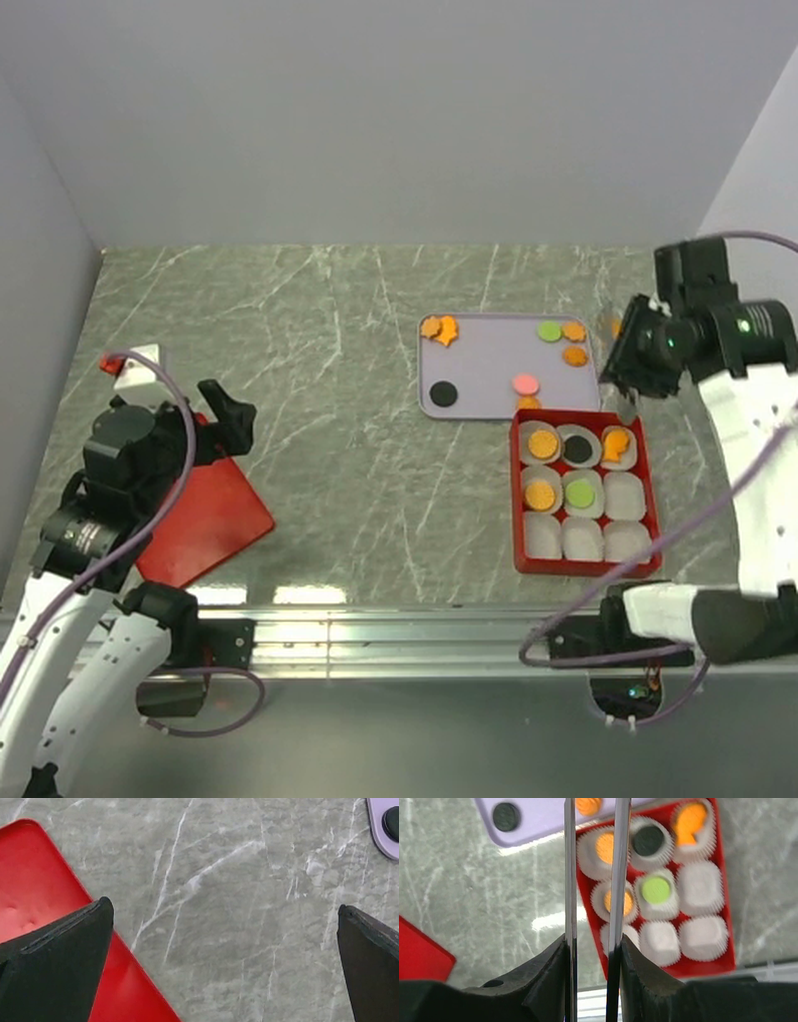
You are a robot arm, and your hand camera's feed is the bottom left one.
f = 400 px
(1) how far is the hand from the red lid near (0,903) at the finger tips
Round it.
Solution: Measured at the fingertips, my distance to the red lid near (0,903) is 0.25m.
